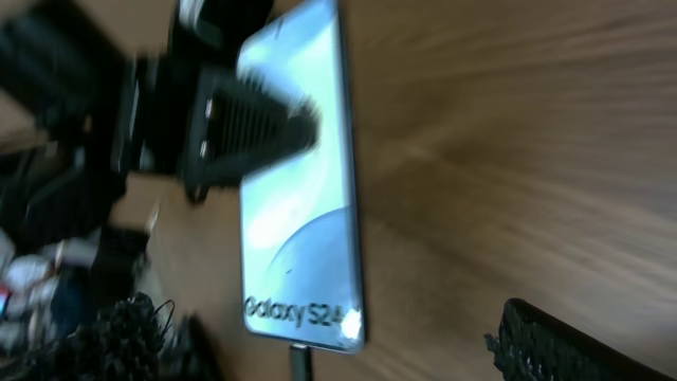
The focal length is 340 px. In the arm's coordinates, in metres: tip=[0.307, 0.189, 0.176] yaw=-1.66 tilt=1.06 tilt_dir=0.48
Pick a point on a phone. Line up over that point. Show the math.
Phone: pixel (302, 262)
Spot straight below the gripper: (538, 324)
Offset right in the picture ≈ -0.048 m
Offset up in the picture ≈ 0.024 m
Picture right, in the arm's axes = (cos(yaw), sin(yaw)) = (cos(-1.66), sin(-1.66)) = (-0.089, -0.996)
Picture up, in the arm's axes = (-sin(yaw), cos(yaw)) = (0.996, -0.089)
Move = offset right · picture right + offset up · picture up = -0.048 · (-0.089, -0.996) + 0.024 · (0.996, -0.089) = (0.028, 0.046) m
Goal = tip + move = (0.307, 0.189) + (0.028, 0.046) = (0.335, 0.235) m
Length of the move = √(0.028² + 0.046²) = 0.054 m
Lined up to begin with (within 0.02 m)? 0.054 ≥ 0.02, so no
